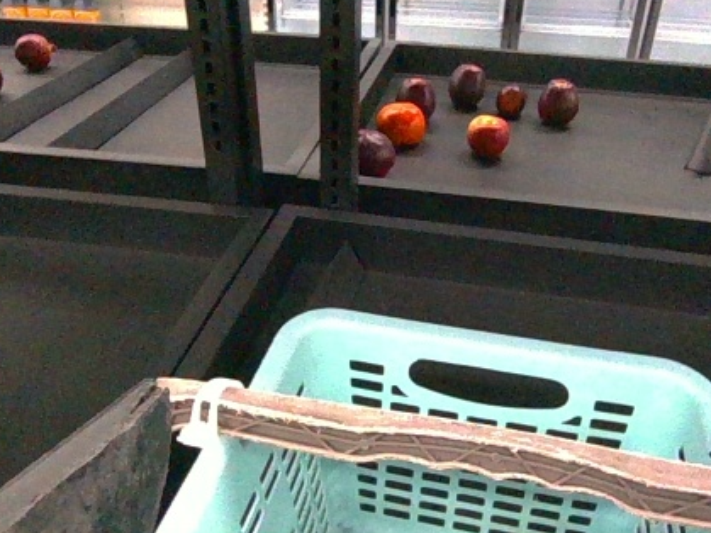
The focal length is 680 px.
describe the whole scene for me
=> A teal plastic basket sits in the foreground, with a brownish strip running across in front of it. Behind it are black shelves with red, orange and dark purple round fruits scattered on the upper level. Glass-fronted units that look like store coolers are partly visible at the top.
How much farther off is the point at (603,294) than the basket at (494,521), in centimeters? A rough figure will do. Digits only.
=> 29
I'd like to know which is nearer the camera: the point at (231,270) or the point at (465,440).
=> point at (465,440)
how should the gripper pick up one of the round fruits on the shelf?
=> Close gently around its sides with light force so it doesn't bruise or roll away.
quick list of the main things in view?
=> round fruits, black shelving, plastic basket, brownish strip
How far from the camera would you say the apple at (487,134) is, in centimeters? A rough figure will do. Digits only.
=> 116
